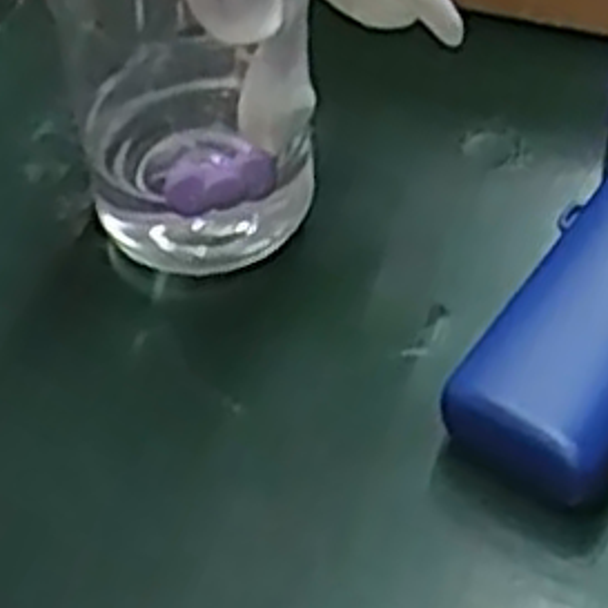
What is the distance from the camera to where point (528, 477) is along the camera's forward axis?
347 millimetres

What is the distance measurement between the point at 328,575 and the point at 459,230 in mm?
114

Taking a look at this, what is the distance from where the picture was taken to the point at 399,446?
0.373 metres

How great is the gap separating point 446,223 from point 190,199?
0.081m

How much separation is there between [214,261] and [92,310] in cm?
3.7

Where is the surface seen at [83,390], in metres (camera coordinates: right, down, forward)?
(-0.059, 0.023, 0.388)

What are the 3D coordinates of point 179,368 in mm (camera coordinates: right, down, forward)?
(-34, 17, 388)

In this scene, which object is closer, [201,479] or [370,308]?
[201,479]

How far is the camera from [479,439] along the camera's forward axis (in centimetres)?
34.9

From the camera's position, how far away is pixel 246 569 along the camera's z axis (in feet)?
1.134

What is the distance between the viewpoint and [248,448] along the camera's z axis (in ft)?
1.220

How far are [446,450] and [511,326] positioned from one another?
0.036 meters

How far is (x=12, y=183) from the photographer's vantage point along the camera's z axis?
0.435 metres

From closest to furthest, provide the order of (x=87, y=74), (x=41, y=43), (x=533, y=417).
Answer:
1. (x=533, y=417)
2. (x=87, y=74)
3. (x=41, y=43)

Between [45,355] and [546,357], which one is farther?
[45,355]

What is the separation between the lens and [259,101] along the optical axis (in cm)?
34.4

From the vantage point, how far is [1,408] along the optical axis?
0.388 meters

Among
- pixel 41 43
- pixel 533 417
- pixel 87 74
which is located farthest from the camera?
pixel 41 43

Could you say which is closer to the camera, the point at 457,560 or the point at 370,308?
the point at 457,560

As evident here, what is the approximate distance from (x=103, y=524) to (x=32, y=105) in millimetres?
154

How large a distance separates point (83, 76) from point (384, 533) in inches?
5.58

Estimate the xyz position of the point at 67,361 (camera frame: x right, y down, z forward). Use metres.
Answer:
(-0.065, 0.016, 0.395)

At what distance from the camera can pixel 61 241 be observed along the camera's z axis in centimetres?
41.9
